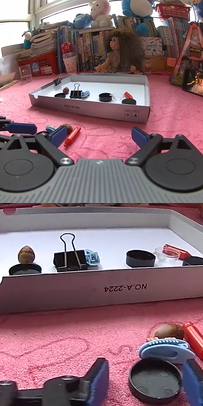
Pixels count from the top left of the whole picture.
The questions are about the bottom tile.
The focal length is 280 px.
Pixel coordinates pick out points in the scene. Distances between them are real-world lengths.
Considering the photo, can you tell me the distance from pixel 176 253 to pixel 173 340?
0.640 ft

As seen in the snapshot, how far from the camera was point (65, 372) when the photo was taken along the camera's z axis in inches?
6.98

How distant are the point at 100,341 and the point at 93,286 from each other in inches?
1.86

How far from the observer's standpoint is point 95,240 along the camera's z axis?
0.38 metres

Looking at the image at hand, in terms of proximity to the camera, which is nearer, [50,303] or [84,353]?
[84,353]

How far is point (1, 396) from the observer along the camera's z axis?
0.293 ft

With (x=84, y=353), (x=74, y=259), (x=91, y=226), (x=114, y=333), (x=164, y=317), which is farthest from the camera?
(x=91, y=226)

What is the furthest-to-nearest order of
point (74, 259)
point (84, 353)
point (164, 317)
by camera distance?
point (74, 259), point (164, 317), point (84, 353)

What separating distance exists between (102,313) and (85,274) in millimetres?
36

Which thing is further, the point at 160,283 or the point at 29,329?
the point at 160,283

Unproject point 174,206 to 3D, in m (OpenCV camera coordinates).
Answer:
(0.169, -0.236, 0.634)

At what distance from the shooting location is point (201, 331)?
0.22 m

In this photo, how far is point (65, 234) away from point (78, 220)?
0.132 feet

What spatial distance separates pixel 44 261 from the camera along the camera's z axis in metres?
0.32

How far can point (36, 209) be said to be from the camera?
399 mm

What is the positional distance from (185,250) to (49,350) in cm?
25.9

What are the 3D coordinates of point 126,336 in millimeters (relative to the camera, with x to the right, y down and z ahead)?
(19, 24, 211)

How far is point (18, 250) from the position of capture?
339 millimetres

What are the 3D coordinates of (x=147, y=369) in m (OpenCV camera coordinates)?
(0.029, 0.041, 0.176)

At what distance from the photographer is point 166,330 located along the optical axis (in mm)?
209

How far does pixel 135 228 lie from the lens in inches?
17.43

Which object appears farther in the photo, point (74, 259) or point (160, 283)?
point (74, 259)

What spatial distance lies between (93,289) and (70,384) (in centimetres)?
13.4
